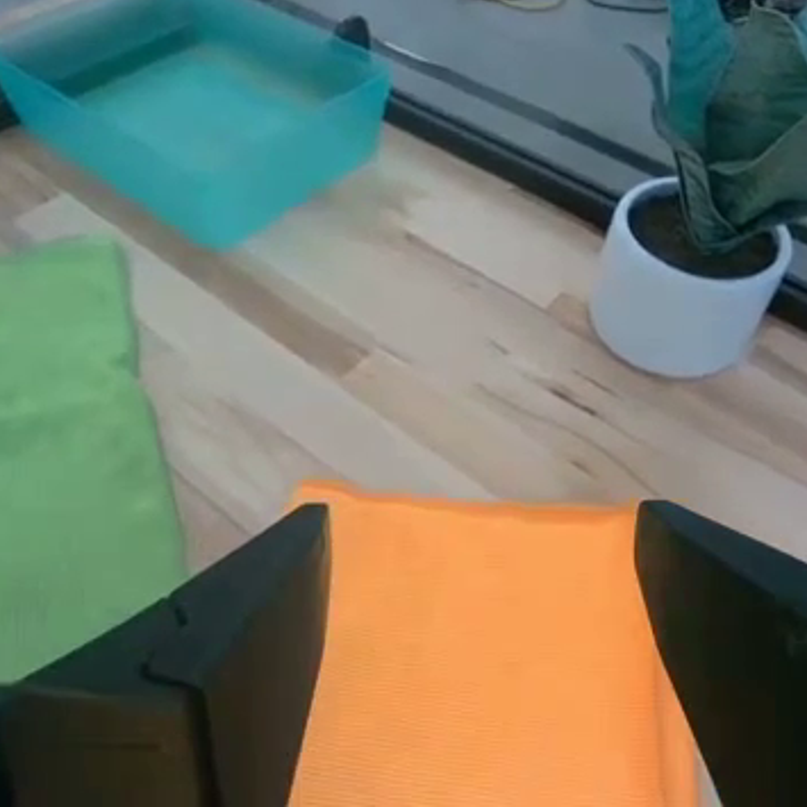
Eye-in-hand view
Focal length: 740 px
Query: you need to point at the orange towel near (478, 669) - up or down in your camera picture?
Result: down
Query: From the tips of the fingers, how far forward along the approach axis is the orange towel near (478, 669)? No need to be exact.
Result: 17 cm
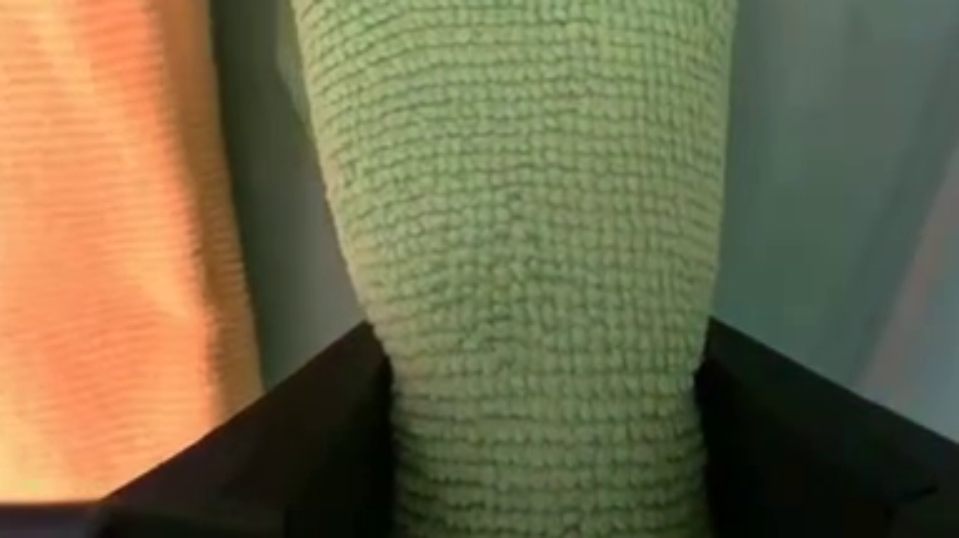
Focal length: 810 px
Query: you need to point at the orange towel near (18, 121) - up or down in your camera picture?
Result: up
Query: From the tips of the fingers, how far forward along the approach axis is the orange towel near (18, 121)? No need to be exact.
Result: 1 cm
